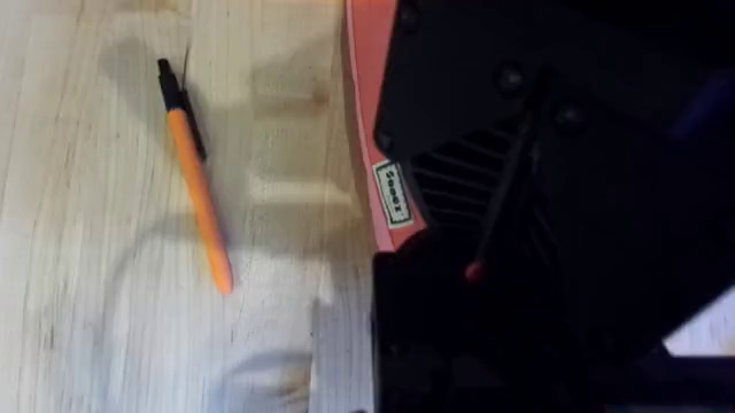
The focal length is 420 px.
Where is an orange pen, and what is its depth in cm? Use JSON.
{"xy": [175, 99], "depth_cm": 25.0}
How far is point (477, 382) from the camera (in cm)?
8.6
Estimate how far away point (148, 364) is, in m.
0.240
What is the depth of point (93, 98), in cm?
25.3
